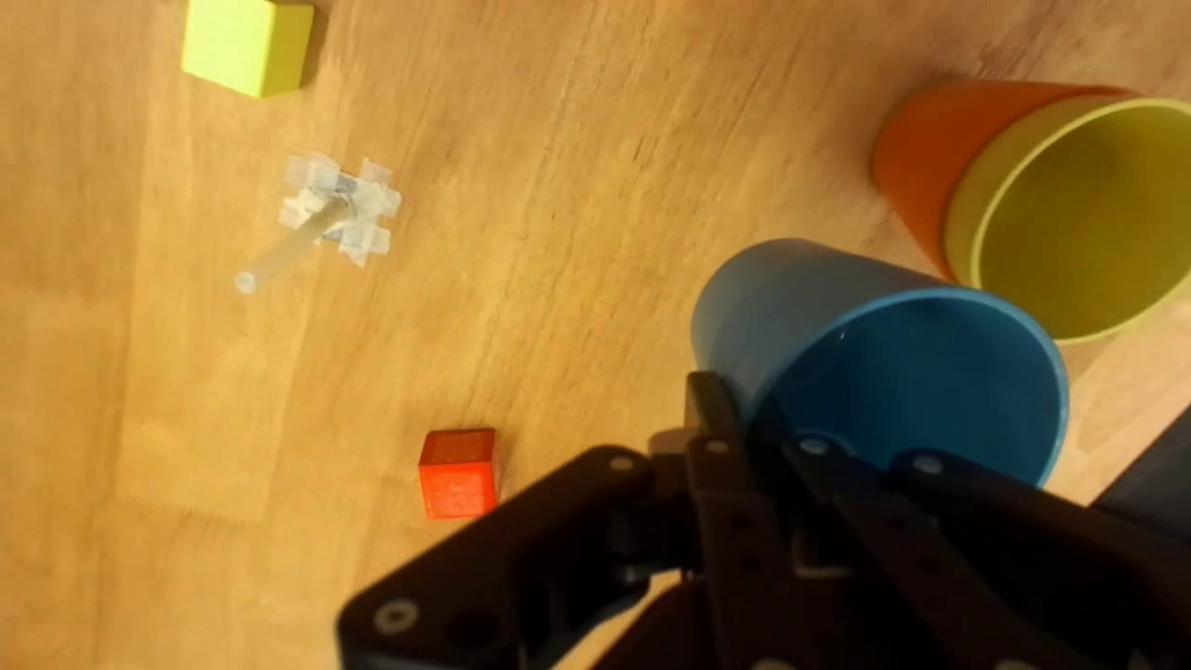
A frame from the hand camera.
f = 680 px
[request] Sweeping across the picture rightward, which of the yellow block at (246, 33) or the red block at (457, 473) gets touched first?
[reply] The yellow block
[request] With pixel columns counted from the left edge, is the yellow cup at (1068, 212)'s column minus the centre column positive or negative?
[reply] Positive
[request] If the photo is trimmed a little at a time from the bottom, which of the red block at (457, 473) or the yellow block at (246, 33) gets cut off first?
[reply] The red block
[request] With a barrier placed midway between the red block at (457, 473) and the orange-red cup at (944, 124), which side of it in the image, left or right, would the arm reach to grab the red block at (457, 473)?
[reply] Left
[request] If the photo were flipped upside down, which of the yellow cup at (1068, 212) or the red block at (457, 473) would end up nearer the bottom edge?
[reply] The yellow cup
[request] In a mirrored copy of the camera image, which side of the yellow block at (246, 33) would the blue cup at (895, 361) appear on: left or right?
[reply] Left
